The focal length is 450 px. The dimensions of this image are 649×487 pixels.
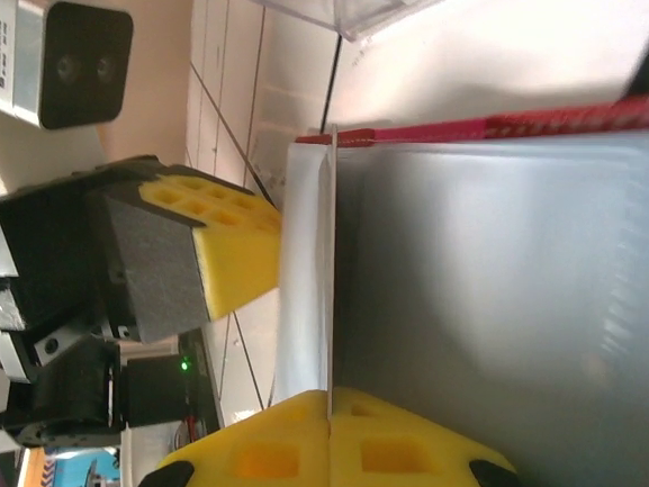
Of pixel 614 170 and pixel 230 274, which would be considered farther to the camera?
pixel 230 274

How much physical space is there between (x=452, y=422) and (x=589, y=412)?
3.0 cm

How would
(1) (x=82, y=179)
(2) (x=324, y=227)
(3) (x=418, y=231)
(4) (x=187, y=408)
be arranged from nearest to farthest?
(3) (x=418, y=231), (2) (x=324, y=227), (1) (x=82, y=179), (4) (x=187, y=408)

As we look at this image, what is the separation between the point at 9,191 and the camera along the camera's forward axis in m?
0.16

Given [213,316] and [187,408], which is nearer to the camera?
[213,316]

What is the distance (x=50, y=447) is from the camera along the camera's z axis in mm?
343

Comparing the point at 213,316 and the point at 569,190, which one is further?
the point at 213,316

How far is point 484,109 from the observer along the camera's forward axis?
0.272 ft

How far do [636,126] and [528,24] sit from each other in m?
0.03

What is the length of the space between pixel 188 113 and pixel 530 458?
52.1cm

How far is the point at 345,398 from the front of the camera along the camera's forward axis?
3.29 inches

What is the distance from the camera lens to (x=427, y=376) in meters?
0.10

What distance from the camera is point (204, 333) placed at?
0.41 metres

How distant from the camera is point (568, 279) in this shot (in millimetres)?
67

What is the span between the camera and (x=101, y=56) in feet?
0.53

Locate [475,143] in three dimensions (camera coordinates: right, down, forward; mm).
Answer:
(28, -19, 83)

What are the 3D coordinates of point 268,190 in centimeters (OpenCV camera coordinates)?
(-2.7, -2.5, 21.4)

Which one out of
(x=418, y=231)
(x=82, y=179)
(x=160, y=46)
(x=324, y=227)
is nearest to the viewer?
(x=418, y=231)

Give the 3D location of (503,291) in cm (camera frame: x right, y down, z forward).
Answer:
(3.2, 0.9, 7.8)

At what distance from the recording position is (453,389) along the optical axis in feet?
0.29

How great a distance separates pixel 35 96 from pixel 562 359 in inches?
6.58

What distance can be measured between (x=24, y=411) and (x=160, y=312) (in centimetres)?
25.8
